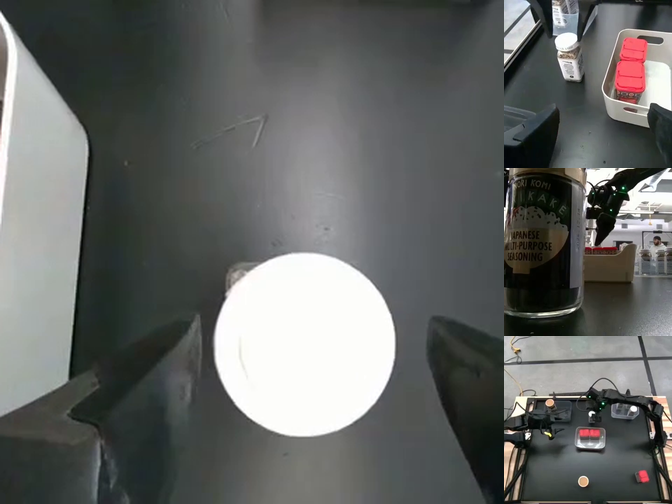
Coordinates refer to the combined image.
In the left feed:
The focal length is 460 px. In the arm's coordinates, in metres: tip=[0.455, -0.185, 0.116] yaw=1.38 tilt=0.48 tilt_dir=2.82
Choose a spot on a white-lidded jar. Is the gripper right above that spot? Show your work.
White-lidded jar: at (303, 343)
Going straight down, the gripper lands at: (313, 330)
Offset right in the image ≈ -0.003 m
Offset up in the image ≈ -0.004 m
Image right, in the arm's axes = (cos(yaw), sin(yaw)) = (cos(1.38), sin(1.38)) = (0.190, 0.982)
Image up, in the arm's axes = (-sin(yaw), cos(yaw)) = (-0.982, 0.190)
Move = offset right × image right + offset up × image up = -0.003 × (0.190, 0.982) + (-0.004) × (-0.982, 0.190) = (0.003, -0.004) m
Target = tip + move = (0.455, -0.185) + (0.003, -0.004) = (0.458, -0.189) m
Distance to move = √(0.003² + (-0.004)²) = 0.005 m
Lined up (within 0.02 m)? 0.005 < 0.02, so yes
